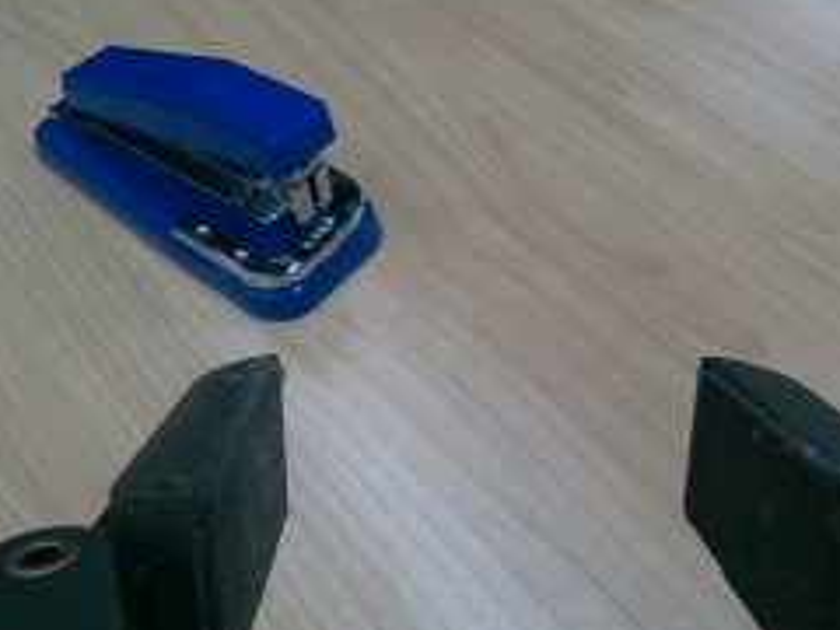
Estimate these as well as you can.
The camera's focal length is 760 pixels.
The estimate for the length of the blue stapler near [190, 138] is 0.114 meters.
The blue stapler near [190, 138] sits 0.228 meters from the camera.
